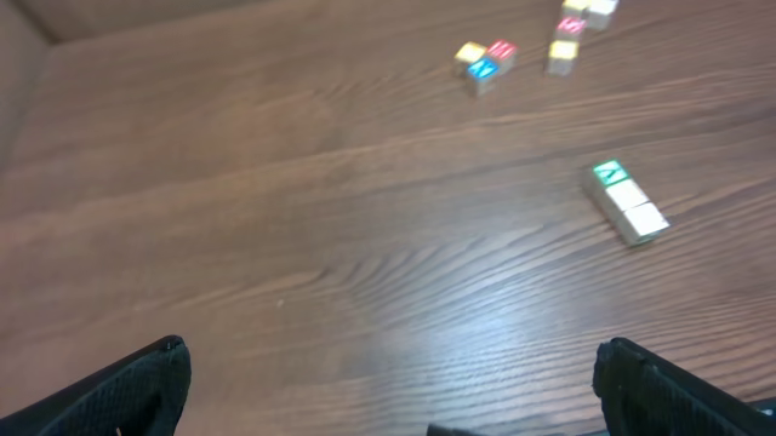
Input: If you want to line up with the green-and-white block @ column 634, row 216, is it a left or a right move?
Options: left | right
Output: right
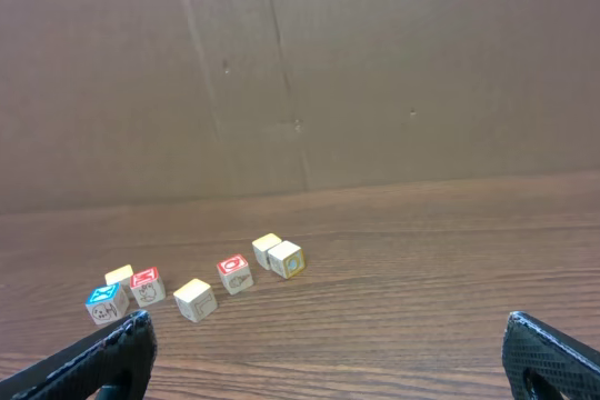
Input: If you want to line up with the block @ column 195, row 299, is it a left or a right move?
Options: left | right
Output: left
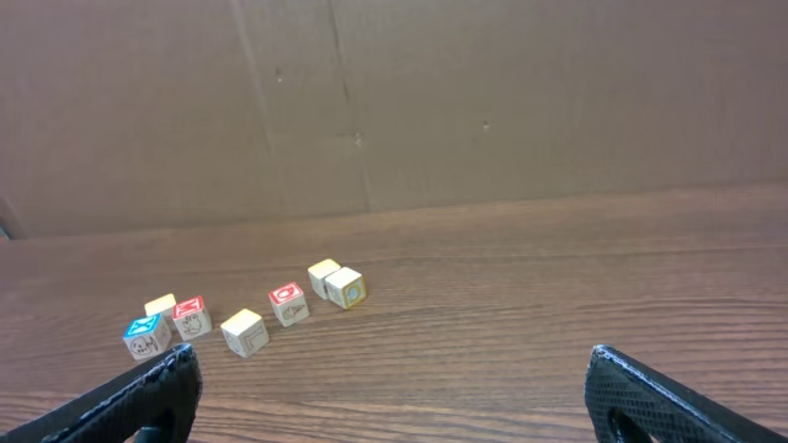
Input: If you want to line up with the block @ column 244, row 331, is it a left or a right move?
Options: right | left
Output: left
